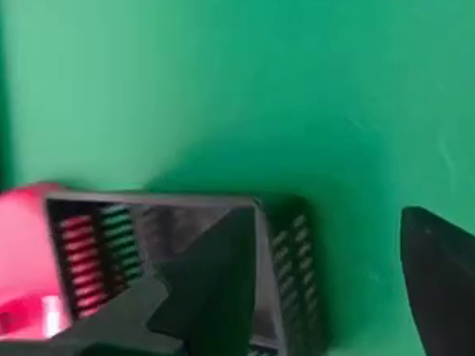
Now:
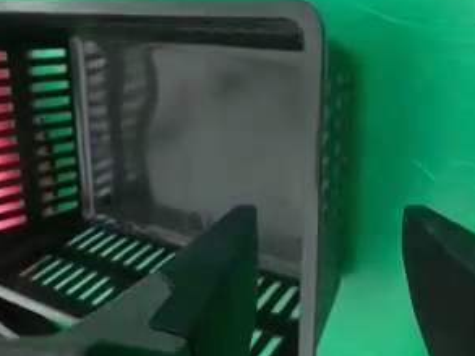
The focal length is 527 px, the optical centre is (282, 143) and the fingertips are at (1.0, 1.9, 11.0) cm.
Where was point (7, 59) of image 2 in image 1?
[90, 219]
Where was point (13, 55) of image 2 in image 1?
[93, 215]
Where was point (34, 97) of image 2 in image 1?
[110, 240]
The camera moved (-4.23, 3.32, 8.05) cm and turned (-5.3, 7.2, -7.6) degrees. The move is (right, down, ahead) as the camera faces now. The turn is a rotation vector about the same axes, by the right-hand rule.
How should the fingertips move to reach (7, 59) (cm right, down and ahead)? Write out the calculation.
Same point in image 1: (90, 219)
Lens distortion: small
Without the rotation = (90, 219) rotated by (5.3, -7.2, 7.6) degrees = (7, 141)
Shift in y = 141 - 59 = 82 px
Pixels from centre = 141 - 143 = -2 px
Depth = (focal length × move down - pixels from centre × move ahead) / shift = (527 × 3.32 - (-2) × 8.05) / 82 = (1749.64 - (-16.1)) / 82 = 1765.74 / 82 = 21.5 cm
Right of the camera = (x - centre x) × depth / focal length = (7 - 282) × 21.5 / 527 = -11.2 cm
Down from the camera = (y - centre y) × depth / focal length = (59 - 143) × 21.5 / 527 = -3.4 cm
From the fingertips = (right, down, depth) - fingertips = (-11.2, -3.4, 21.5) - (1.0, 1.9, 11.0) = (-12.2, -5.3, 10.5) cm
Would the fingertips close on that exact spot? no
